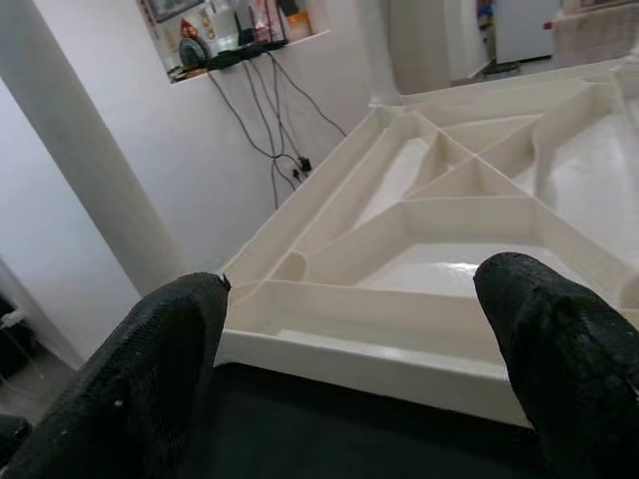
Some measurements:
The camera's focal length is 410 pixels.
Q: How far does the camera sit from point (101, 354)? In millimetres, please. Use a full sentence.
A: Relative to the camera, point (101, 354) sits at a depth of 65 mm.
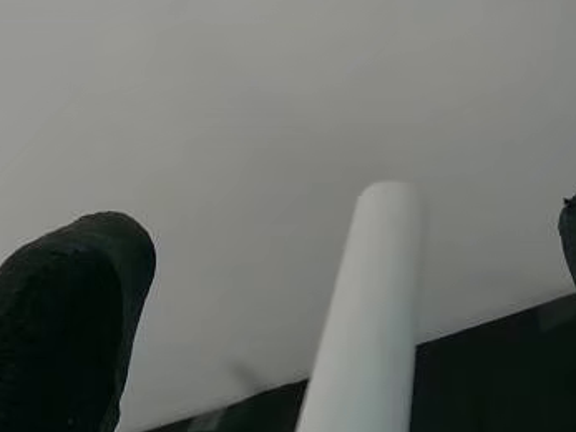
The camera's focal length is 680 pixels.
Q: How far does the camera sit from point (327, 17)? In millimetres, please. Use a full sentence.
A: Relative to the camera, point (327, 17) sits at a depth of 518 mm.
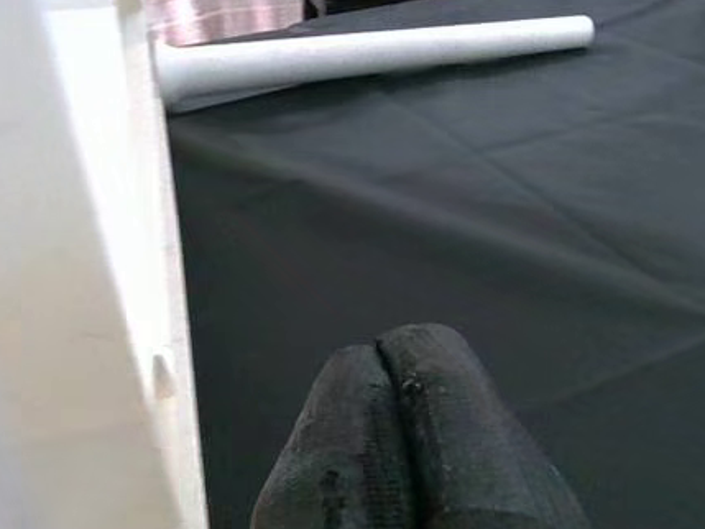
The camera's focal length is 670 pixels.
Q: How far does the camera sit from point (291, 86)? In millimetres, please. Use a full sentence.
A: Relative to the camera, point (291, 86) sits at a depth of 522 mm.
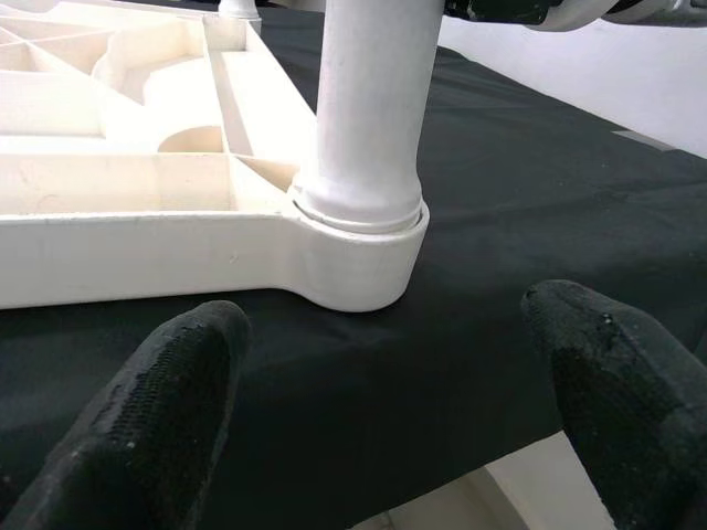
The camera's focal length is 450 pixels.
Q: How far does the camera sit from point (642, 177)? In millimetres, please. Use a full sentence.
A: Relative to the camera, point (642, 177) sits at a depth of 417 mm.
